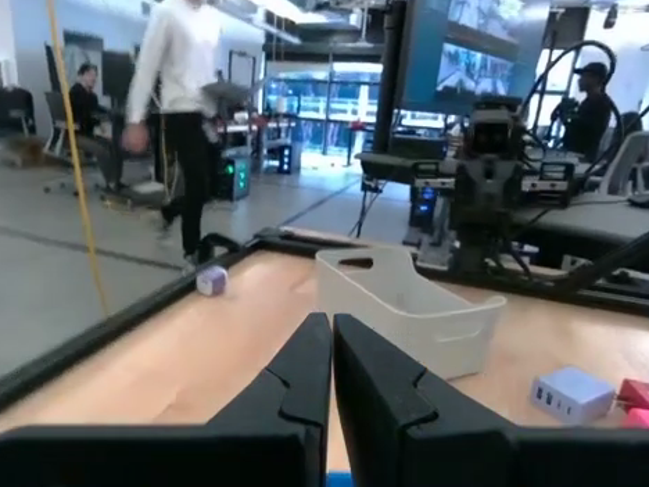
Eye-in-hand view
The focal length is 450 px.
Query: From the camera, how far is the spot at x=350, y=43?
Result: approximately 489.7 centimeters
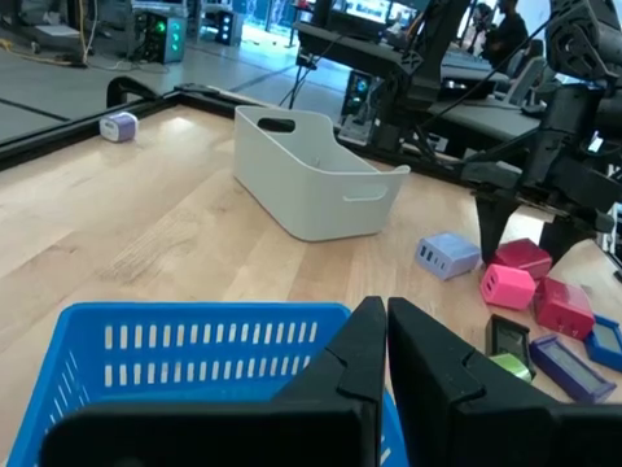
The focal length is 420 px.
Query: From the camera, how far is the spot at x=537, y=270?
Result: approximately 43.2 centimeters
